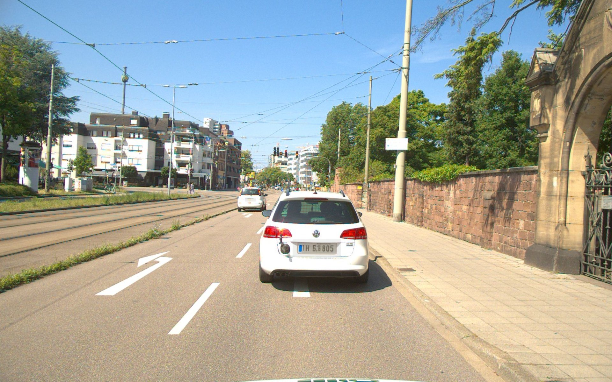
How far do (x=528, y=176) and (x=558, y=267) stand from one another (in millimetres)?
2161

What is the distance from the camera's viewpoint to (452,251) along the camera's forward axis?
12.0m

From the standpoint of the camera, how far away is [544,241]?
10.2 m

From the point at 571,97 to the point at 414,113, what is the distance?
57832 mm

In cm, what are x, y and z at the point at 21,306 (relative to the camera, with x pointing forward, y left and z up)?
(647, 364, -143)

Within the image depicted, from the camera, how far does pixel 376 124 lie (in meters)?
63.6

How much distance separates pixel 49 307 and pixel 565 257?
29.5 ft

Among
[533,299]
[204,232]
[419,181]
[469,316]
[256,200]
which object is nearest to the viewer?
[469,316]

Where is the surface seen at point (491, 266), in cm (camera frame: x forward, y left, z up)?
(983, -345, -143)

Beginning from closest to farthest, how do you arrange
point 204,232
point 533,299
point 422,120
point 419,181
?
point 533,299, point 204,232, point 419,181, point 422,120

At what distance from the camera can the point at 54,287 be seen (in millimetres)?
7702

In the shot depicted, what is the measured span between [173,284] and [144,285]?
424 millimetres

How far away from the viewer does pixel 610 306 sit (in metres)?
6.61

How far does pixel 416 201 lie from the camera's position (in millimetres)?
21716

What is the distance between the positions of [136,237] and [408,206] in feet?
42.5

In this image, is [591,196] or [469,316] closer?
[469,316]

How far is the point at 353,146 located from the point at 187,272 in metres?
57.6

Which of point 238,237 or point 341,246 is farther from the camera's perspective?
point 238,237

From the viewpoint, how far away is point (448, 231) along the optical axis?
55.1ft

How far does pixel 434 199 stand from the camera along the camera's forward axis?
1888 cm

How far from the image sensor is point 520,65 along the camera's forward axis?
11.1 m

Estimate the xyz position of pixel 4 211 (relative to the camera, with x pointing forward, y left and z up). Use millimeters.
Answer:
(19904, 11854, -856)

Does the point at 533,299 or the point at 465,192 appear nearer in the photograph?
the point at 533,299
